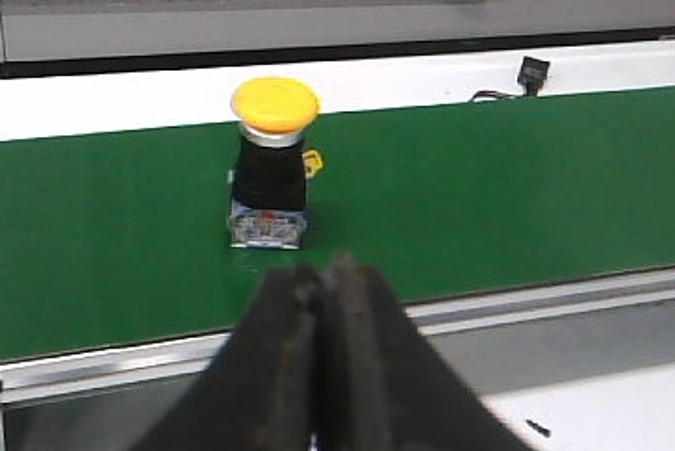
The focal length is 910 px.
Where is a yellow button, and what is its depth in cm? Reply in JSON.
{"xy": [277, 104], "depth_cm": 40.3}
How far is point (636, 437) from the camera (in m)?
0.45
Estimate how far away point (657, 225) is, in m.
0.47
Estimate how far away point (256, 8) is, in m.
0.67
